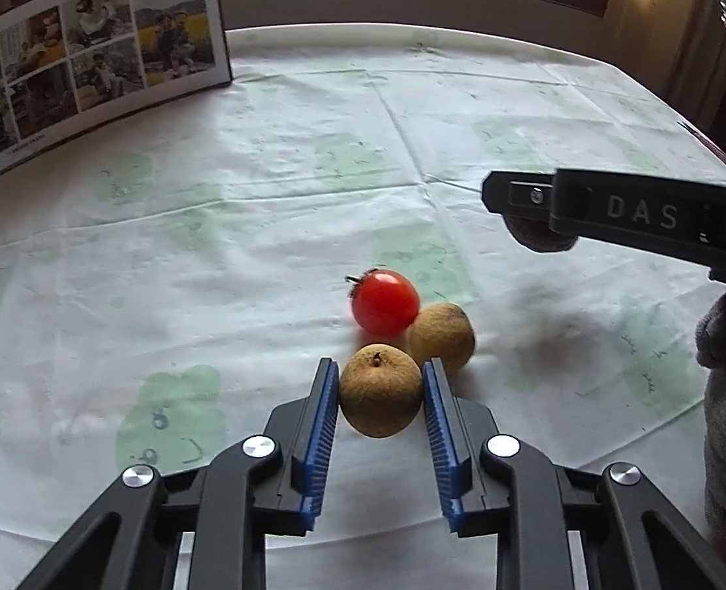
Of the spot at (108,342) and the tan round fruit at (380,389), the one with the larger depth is the spot at (108,342).
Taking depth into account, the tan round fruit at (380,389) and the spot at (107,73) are 34 centimetres apart.
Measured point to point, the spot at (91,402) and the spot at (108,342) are 3 centimetres apart.
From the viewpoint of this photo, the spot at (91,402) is 13 centimetres away.
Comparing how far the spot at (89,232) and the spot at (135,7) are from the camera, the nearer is the spot at (89,232).
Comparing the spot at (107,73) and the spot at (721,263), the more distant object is the spot at (107,73).
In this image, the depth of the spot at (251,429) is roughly 14 centimetres.
